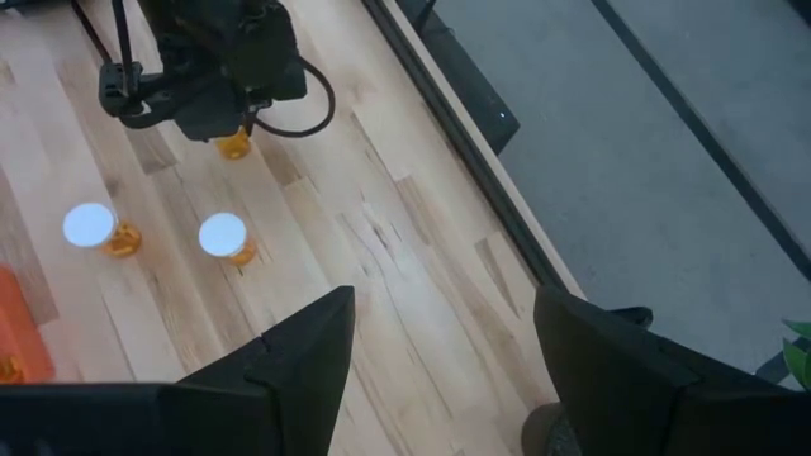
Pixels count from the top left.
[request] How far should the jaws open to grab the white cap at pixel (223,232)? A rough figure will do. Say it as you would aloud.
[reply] Five centimetres
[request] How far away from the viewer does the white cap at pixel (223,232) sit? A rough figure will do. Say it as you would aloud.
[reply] Forty-one centimetres
